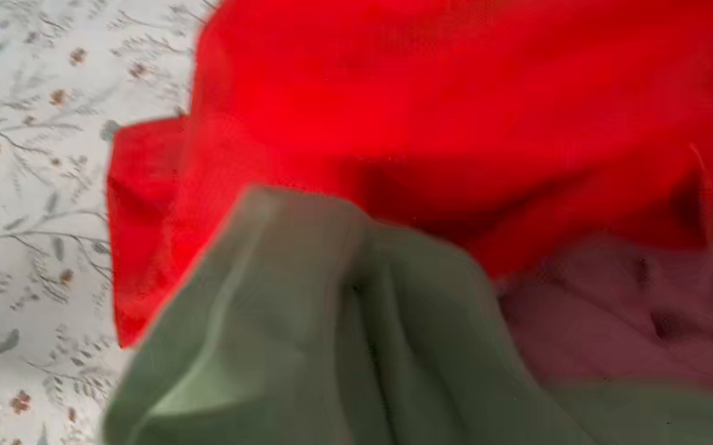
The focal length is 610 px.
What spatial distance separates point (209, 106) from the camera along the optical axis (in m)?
0.29

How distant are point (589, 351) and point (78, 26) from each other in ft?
1.61

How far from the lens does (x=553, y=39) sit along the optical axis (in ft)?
0.81

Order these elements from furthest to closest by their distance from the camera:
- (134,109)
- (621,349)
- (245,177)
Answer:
(134,109)
(245,177)
(621,349)

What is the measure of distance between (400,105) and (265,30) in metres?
0.08

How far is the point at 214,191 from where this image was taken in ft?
0.91

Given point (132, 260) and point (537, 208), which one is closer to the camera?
point (537, 208)

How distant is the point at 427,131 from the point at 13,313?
0.34 m

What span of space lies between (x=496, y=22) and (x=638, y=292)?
111 millimetres

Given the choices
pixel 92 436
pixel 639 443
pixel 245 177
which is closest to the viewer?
pixel 639 443

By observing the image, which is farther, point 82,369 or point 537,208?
point 82,369

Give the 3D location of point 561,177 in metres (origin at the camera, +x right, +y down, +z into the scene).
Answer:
(0.068, -0.013, 0.242)

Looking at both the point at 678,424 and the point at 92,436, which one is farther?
the point at 92,436

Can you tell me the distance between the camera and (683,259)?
27.0cm

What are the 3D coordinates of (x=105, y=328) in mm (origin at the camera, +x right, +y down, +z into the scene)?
(-175, 67, 392)

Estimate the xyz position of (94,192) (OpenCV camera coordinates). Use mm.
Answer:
(-205, -24, 448)

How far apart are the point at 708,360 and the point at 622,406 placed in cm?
3.6

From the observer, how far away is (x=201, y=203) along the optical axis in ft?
0.93

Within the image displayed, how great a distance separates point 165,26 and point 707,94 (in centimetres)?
39.6

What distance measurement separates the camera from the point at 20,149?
48.7cm

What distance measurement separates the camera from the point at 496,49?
0.817 ft

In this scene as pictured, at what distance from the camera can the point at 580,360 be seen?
244 mm

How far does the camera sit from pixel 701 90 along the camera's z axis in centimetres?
24.1
